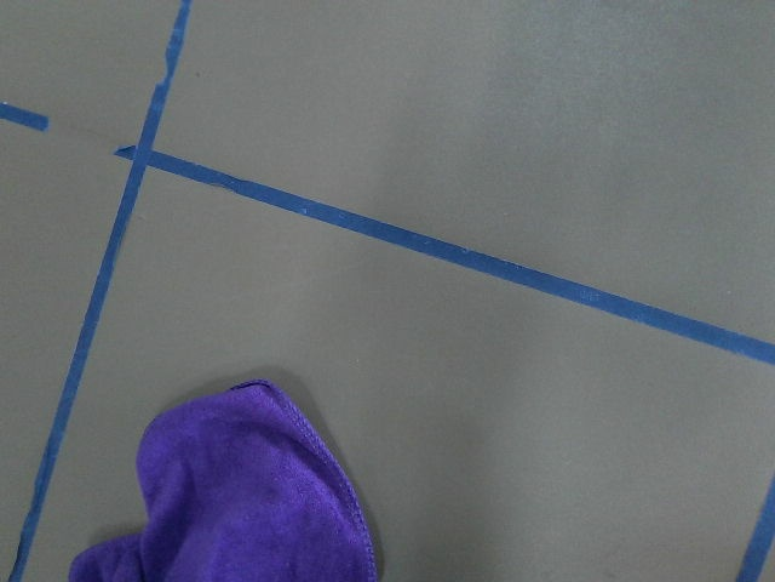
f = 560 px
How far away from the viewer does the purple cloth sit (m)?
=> 0.323 m
